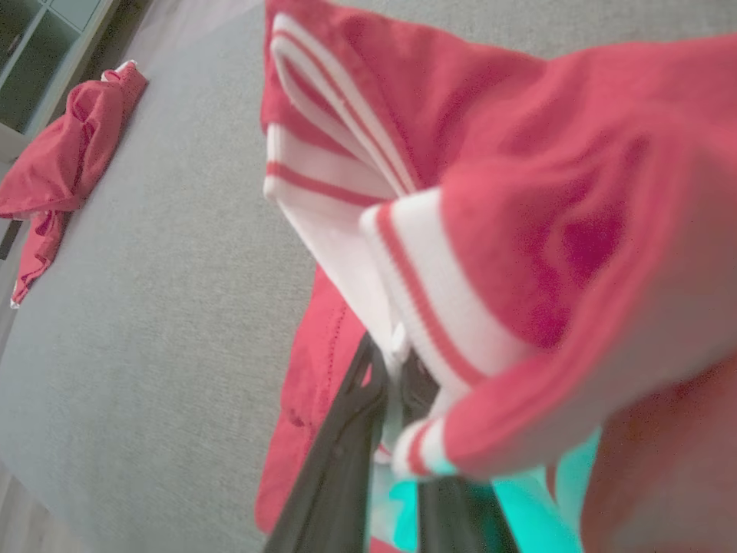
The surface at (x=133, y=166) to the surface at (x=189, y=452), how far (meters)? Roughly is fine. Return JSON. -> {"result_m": 0.30}
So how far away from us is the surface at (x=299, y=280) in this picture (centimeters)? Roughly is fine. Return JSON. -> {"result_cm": 19}
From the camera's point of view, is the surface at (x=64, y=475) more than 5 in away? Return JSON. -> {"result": true}
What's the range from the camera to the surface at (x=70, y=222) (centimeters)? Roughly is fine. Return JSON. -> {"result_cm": 44}
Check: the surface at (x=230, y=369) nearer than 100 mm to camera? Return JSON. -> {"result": false}
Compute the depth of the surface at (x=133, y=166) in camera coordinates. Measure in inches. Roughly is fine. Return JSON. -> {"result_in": 15}
